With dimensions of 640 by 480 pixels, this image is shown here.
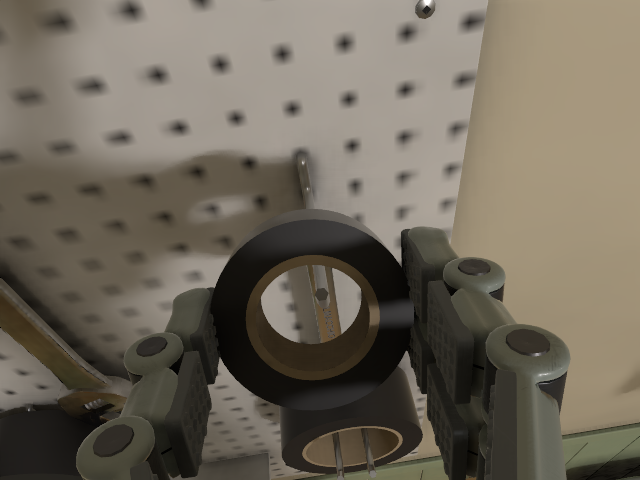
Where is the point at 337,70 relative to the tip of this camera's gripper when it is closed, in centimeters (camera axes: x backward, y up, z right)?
(-4.4, 9.3, 1.0)

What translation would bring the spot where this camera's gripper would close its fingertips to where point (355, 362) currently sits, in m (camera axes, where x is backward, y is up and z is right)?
(0.002, -0.015, 0.013)

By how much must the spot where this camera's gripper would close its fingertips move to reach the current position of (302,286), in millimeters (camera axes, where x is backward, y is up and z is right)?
(-152, -7, -9)

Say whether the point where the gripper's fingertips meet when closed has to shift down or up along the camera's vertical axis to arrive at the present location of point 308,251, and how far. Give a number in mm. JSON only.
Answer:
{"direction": "up", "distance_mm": 20}

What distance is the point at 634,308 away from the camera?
42.1cm

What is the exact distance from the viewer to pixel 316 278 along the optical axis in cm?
18.7

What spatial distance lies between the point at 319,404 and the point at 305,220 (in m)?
0.06

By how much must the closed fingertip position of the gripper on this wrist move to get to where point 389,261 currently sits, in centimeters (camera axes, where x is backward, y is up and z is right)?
(0.8, 1.7, 2.3)

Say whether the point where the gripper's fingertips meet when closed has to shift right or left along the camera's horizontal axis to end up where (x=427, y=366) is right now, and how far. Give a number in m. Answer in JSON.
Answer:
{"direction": "right", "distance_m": 0.032}

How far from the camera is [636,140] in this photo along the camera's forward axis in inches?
10.50

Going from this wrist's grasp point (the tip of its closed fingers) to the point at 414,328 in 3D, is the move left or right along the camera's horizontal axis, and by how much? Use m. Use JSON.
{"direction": "right", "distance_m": 0.031}

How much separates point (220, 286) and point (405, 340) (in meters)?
0.06

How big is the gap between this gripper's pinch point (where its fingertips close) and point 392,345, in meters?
0.03

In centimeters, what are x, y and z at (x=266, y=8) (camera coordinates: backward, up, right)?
(-16.7, 8.5, -2.0)

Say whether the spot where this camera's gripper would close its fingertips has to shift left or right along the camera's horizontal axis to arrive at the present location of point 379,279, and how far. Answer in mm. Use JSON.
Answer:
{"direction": "right", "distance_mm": 20}

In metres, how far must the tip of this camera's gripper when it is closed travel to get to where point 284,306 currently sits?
0.17

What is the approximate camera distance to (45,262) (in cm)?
25.1

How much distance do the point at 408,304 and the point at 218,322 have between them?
58 millimetres

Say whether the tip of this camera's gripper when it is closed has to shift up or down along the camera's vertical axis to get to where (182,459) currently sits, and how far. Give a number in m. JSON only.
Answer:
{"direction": "down", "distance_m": 0.026}

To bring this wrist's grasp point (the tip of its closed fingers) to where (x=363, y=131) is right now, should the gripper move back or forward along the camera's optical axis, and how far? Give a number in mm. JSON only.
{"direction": "forward", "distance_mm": 68}
